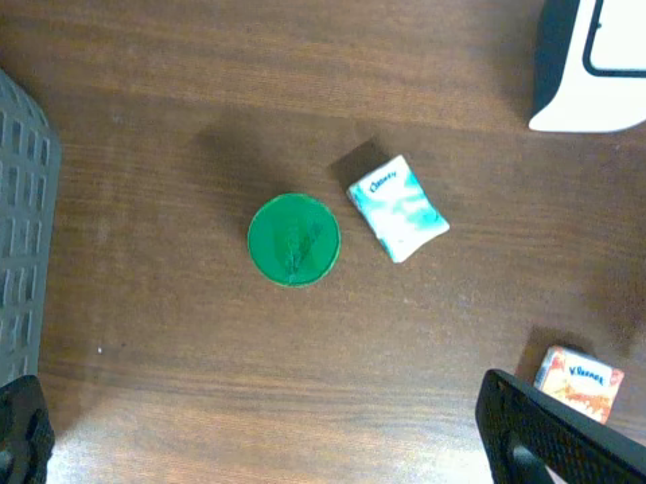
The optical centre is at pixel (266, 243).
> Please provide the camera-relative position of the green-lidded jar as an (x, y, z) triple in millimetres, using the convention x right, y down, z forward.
[21, -5, 310]
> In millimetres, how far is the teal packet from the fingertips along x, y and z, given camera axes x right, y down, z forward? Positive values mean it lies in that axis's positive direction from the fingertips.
[102, -73, 266]
